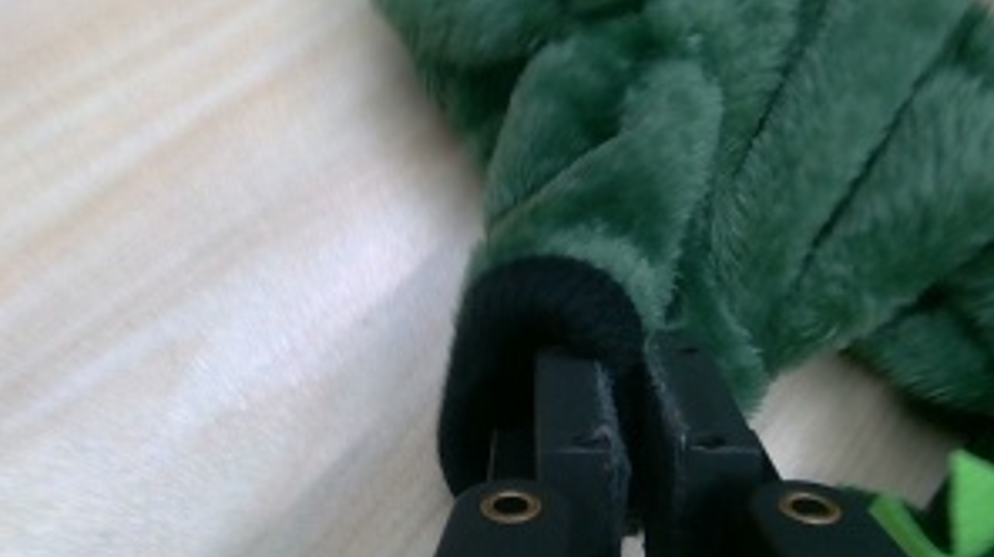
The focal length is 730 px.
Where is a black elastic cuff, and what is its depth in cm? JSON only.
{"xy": [542, 303], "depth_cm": 9.0}
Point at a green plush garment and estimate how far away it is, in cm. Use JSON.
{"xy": [780, 145], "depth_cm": 13.0}
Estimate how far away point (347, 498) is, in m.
0.119
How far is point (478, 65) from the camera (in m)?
0.126
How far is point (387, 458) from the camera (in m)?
0.123
